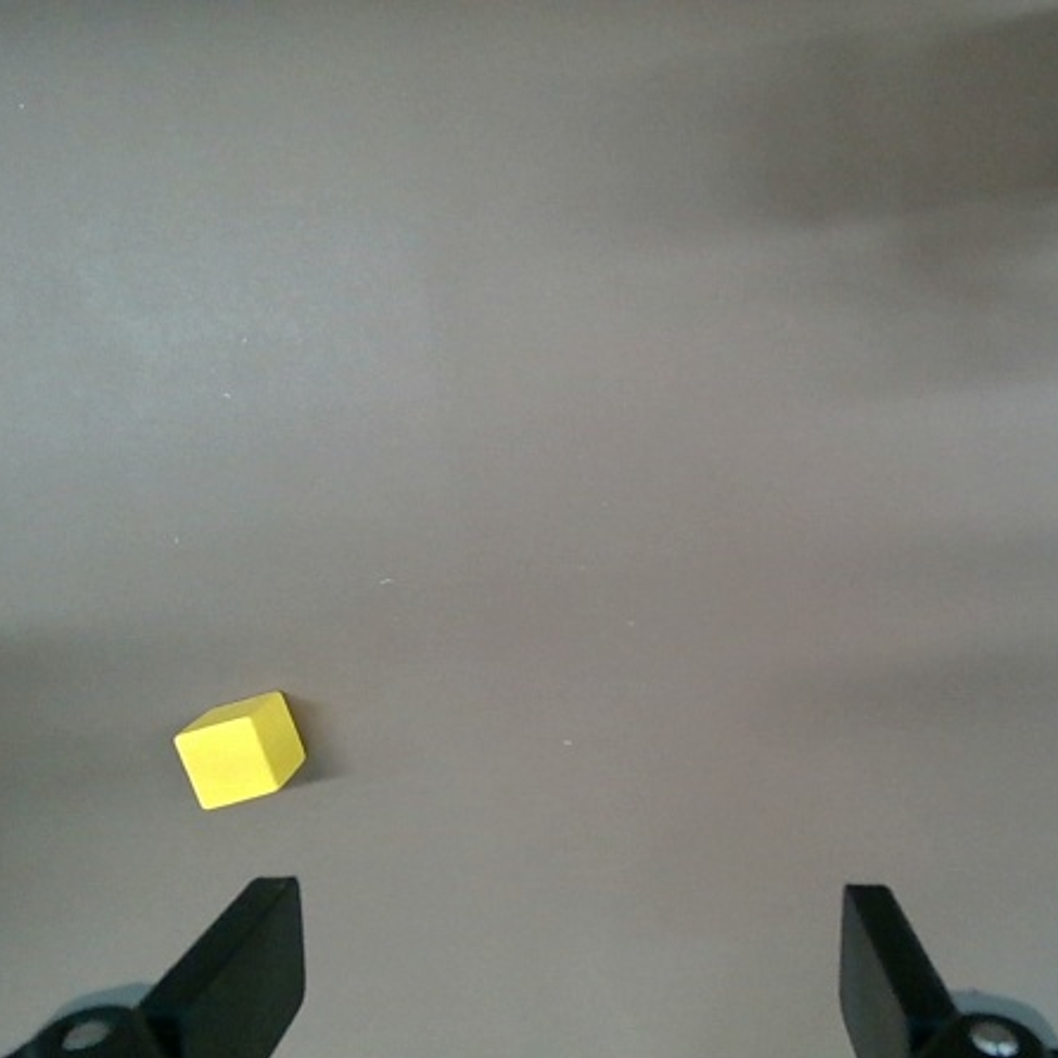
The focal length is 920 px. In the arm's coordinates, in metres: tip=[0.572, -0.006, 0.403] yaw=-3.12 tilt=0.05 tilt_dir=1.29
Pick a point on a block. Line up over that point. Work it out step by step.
Block: pixel (243, 748)
Going straight down, the gripper lands at: (627, 560)
Error right in the picture ≈ -0.222 m
Error up in the picture ≈ -0.098 m
Picture right, in the arm's axes = (cos(yaw), sin(yaw)) = (cos(-3.12), sin(-3.12)) = (-1.000, -0.022)
Picture up, in the arm's axes = (-sin(yaw), cos(yaw)) = (0.022, -1.000)
Move = error right * picture right + error up * picture up = -0.222 * (-1.000, -0.022) + (-0.098) * (0.022, -1.000) = (0.220, 0.103) m
Goal = tip + move = (0.572, -0.006) + (0.220, 0.103) = (0.792, 0.097) m
Distance to move = sqrt(0.220^2 + 0.103^2) = 0.243 m
Lined up to begin with (within 0.02 m)? 0.243 >= 0.02, so no
